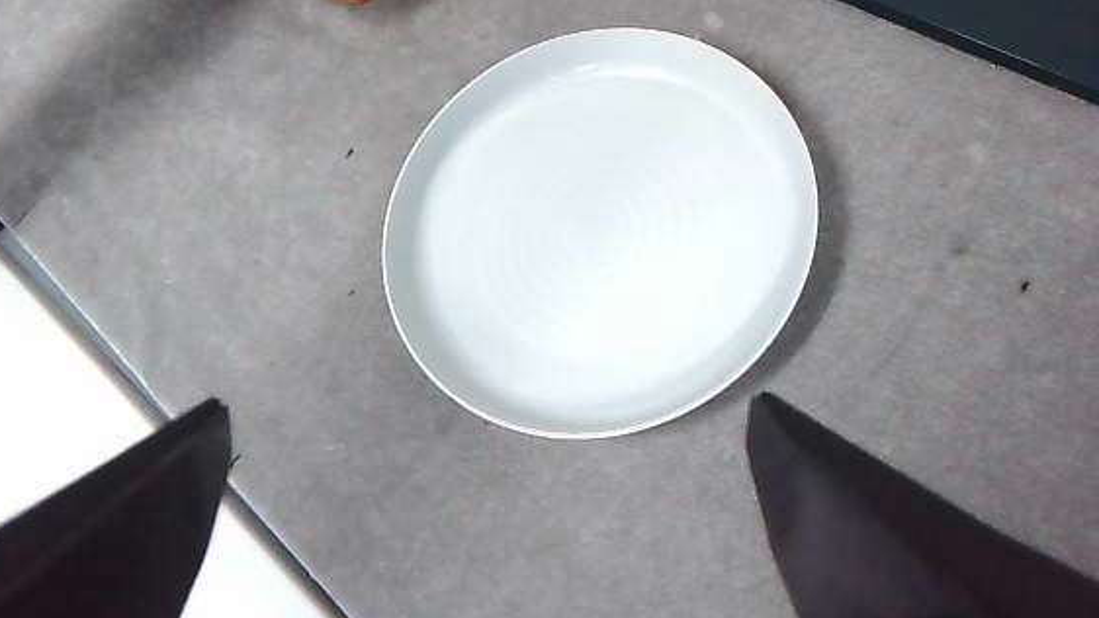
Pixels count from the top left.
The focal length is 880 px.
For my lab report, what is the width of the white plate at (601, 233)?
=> I'd put it at 18.4cm.
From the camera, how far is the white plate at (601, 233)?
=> It's roughly 38.1cm from the lens.
